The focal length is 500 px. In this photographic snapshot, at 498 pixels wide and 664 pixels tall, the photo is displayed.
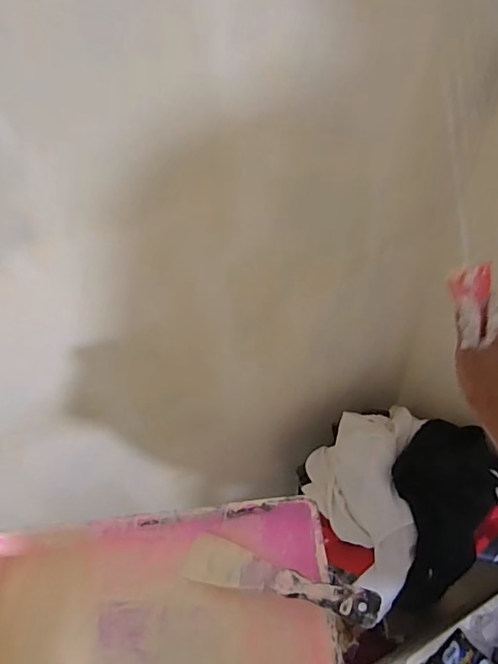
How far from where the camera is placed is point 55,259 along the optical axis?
0.712m

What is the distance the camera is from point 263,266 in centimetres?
86.5

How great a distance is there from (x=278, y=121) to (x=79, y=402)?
0.609 meters

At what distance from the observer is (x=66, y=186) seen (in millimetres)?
642

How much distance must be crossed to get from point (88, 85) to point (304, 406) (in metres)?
0.857

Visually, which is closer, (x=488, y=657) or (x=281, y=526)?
(x=281, y=526)

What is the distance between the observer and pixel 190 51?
1.891ft

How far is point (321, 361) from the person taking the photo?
1.127 m

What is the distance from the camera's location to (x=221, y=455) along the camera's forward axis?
123.1 cm

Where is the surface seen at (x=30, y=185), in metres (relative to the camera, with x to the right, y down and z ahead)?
(-0.255, -0.169, 0.628)

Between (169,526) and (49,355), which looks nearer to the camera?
(169,526)

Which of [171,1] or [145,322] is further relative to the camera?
[145,322]

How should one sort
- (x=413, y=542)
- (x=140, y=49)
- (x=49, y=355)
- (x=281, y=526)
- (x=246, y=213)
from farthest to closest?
(x=413, y=542) > (x=49, y=355) > (x=246, y=213) > (x=140, y=49) > (x=281, y=526)

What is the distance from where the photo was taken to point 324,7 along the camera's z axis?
0.579 m

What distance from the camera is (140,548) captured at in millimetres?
513

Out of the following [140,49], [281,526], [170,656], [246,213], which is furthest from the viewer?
[246,213]

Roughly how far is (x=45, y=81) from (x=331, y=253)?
48.9 cm

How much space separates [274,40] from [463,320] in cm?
37.1

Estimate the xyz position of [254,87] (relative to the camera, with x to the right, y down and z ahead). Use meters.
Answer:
(0.008, -0.278, 0.615)

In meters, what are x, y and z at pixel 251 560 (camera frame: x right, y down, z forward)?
(0.002, 0.229, 0.474)

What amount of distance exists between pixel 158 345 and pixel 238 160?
1.249 ft

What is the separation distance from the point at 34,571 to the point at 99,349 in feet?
1.400

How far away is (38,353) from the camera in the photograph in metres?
0.845
